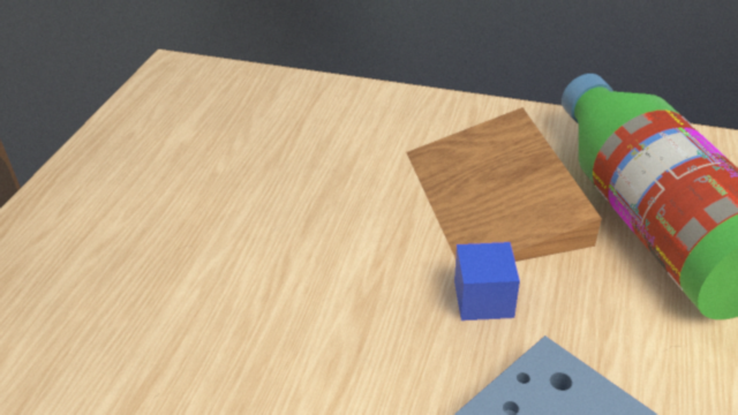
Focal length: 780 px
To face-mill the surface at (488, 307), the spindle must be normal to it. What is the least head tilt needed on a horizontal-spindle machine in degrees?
0 deg
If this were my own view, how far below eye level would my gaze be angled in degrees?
41 deg
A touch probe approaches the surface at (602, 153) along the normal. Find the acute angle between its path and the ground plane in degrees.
20 deg
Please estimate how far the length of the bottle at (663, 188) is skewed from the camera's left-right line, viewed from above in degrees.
73 deg
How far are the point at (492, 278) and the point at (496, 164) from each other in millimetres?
113 mm
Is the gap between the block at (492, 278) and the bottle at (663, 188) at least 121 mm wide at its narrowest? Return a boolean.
false
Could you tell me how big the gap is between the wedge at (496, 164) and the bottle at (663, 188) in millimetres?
9 mm
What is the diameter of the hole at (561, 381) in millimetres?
10 mm
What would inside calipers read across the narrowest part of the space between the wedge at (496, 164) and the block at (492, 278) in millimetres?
7 mm
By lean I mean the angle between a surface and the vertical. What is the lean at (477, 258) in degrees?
90 deg
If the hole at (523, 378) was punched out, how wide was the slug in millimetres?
6 mm
